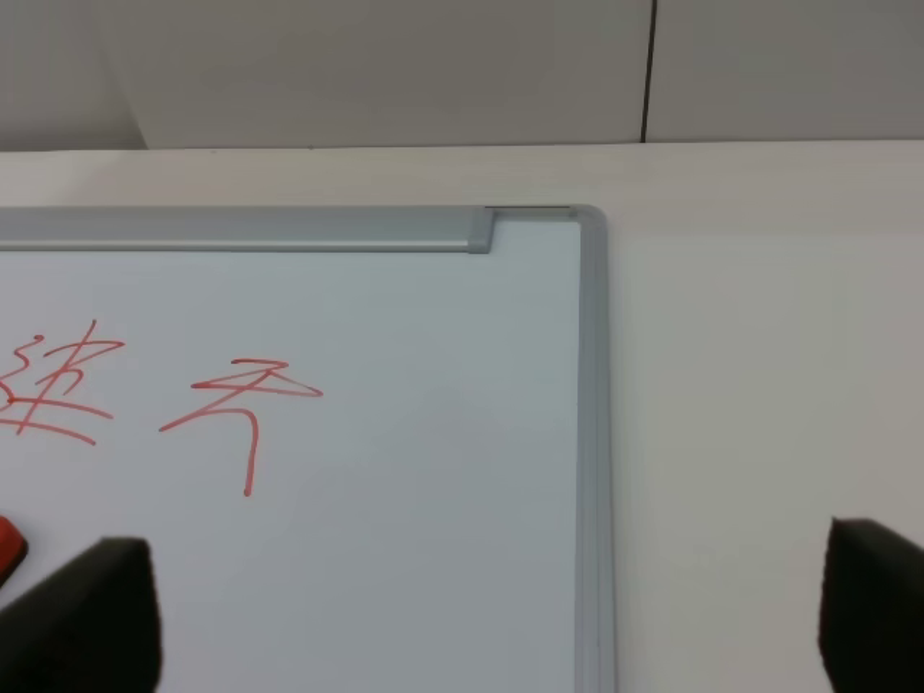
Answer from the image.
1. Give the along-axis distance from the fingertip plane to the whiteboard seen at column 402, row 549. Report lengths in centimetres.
25.6
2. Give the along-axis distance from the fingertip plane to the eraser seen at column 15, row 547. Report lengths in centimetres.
26.6
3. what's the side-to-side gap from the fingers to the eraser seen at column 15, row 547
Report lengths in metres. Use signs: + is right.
-0.212
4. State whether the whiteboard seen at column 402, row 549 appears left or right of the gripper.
left
